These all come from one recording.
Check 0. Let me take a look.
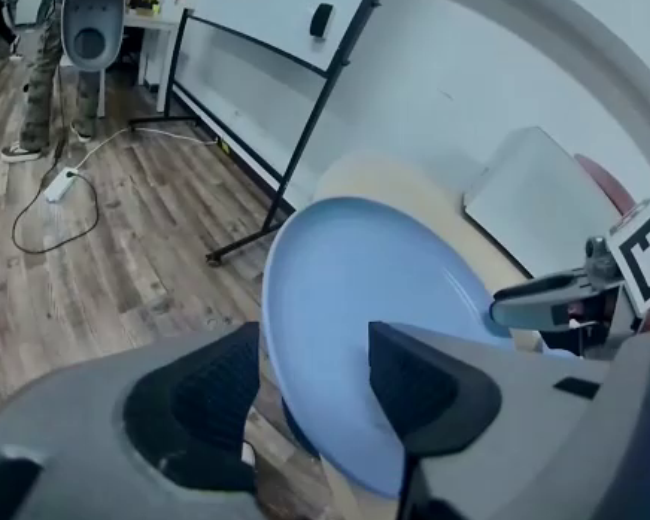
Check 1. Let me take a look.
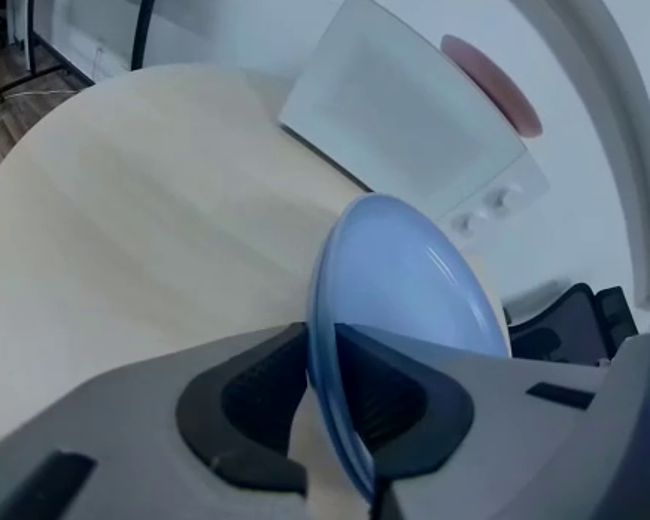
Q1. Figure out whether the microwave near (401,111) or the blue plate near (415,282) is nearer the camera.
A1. The blue plate

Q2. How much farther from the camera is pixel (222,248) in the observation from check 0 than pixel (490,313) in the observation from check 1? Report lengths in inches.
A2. 27 in

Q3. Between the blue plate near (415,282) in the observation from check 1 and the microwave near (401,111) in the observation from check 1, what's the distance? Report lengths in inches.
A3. 10 in

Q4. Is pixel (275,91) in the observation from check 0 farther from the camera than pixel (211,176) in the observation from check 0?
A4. No

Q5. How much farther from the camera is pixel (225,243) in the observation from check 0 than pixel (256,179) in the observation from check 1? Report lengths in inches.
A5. 29 in

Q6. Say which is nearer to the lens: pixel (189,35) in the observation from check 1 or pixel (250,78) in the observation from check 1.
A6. Pixel (250,78) in the observation from check 1

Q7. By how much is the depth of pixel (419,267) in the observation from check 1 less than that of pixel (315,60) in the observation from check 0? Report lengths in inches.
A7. 13 in

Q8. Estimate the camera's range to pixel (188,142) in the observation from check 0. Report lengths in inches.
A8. 50 in

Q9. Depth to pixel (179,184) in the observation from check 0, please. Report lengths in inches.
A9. 41 in

